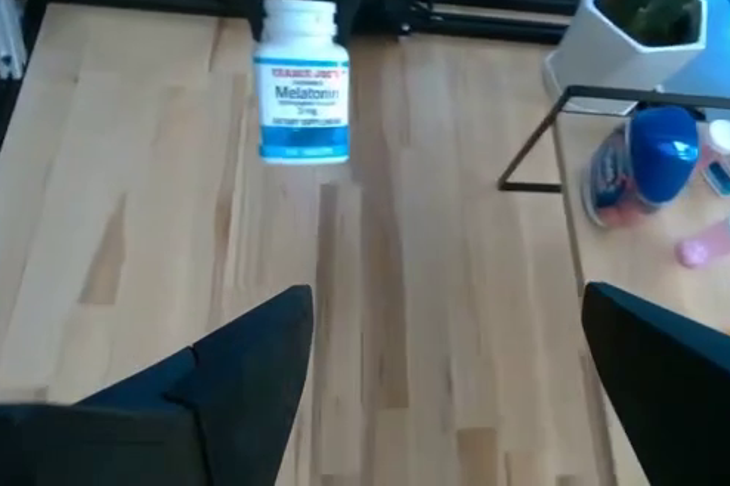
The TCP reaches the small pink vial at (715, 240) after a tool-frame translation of 8.3 inches to the right, 3.1 inches down and 8.8 inches forward.
